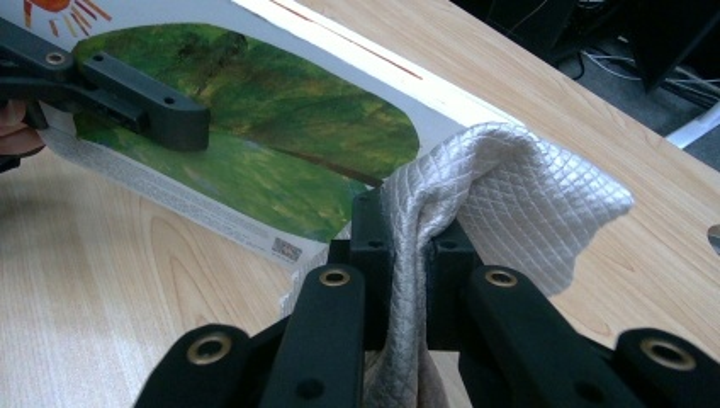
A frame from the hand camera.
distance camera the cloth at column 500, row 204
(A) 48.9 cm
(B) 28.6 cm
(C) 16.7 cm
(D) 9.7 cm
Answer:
D
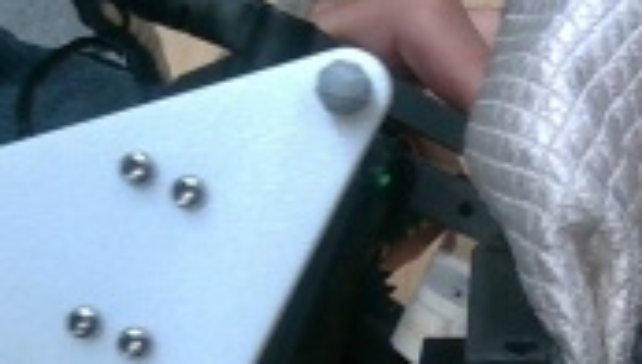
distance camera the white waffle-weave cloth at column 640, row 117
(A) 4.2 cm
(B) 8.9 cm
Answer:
B
